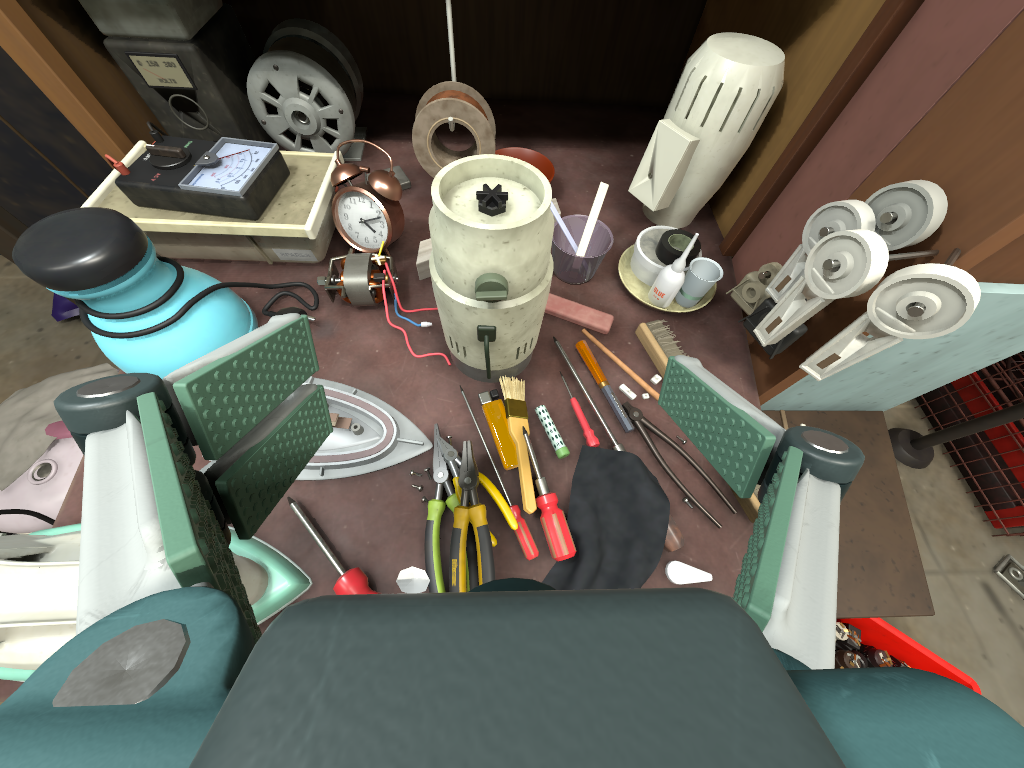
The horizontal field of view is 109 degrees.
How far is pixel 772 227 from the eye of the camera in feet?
1.392

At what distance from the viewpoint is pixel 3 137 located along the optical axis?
0.889 m

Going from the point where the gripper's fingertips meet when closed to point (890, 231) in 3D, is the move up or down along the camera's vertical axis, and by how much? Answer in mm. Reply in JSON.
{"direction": "up", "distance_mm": 100}

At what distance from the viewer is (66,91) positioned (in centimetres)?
38.8

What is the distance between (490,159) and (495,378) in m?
0.197

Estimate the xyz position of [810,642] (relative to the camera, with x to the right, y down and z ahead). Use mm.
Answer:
(54, 47, 65)

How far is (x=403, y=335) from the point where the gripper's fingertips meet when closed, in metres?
0.269

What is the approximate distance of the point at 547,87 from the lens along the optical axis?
668mm

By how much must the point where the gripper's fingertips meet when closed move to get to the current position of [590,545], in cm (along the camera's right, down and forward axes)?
(7.3, 13.7, 12.7)

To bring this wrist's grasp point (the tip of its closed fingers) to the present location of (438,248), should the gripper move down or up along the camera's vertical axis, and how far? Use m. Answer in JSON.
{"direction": "up", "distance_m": 0.093}

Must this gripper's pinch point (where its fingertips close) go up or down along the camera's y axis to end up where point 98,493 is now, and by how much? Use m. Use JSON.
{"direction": "down", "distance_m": 0.024}

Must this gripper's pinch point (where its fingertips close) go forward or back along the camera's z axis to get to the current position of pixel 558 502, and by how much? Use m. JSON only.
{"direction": "forward", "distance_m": 0.157}

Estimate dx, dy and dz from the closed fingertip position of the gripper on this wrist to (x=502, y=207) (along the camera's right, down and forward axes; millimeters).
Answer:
(1, -120, 76)

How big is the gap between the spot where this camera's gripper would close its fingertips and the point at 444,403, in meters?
0.209

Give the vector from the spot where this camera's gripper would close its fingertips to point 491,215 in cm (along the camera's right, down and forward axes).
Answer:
(-0.7, -11.5, 7.7)

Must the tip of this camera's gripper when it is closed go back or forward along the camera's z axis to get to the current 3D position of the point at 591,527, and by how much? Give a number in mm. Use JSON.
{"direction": "forward", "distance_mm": 136}

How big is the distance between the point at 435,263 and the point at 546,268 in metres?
0.087

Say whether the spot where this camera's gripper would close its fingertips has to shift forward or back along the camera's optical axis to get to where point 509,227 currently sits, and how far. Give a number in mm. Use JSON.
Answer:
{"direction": "forward", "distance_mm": 53}

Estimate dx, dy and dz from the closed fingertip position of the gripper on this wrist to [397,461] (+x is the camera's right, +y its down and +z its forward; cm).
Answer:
(-9.9, 7.5, 16.4)
